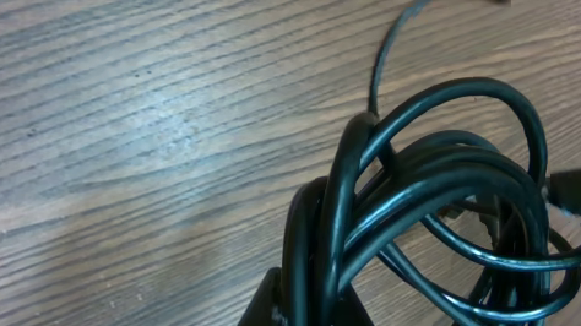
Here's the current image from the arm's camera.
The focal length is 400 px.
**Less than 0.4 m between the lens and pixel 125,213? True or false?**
true

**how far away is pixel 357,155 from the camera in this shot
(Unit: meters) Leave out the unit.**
0.085

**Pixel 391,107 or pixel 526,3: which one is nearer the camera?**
pixel 391,107

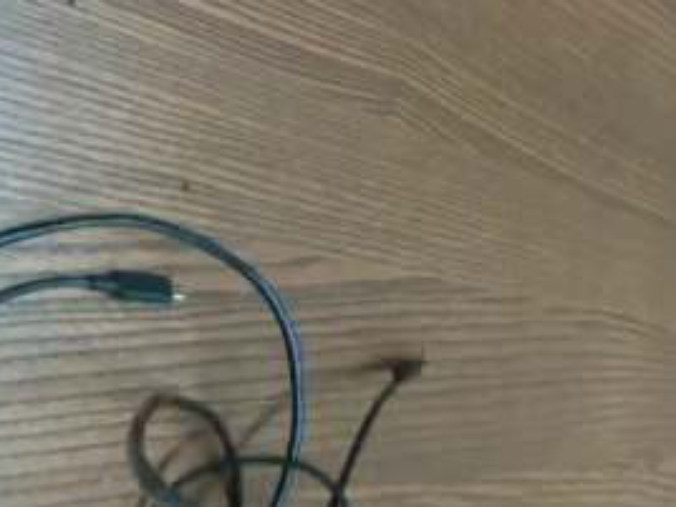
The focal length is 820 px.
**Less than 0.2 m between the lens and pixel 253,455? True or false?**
false

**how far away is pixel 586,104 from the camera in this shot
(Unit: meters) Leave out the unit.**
0.593

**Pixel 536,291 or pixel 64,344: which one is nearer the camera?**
pixel 64,344

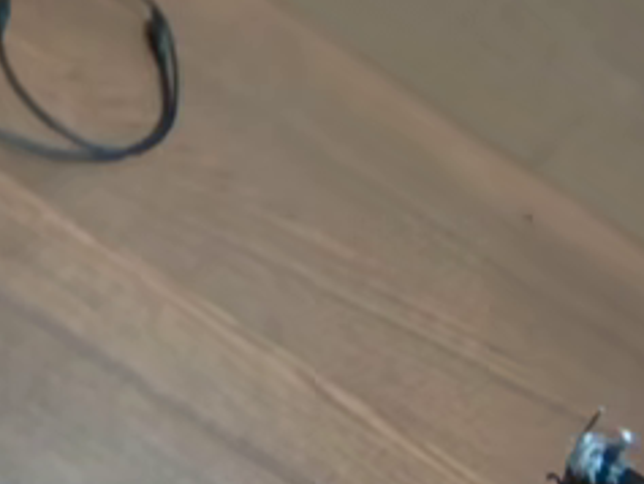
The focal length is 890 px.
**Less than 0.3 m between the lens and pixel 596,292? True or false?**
false

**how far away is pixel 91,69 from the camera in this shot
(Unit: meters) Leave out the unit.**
0.587

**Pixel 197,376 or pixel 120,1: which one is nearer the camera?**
pixel 197,376

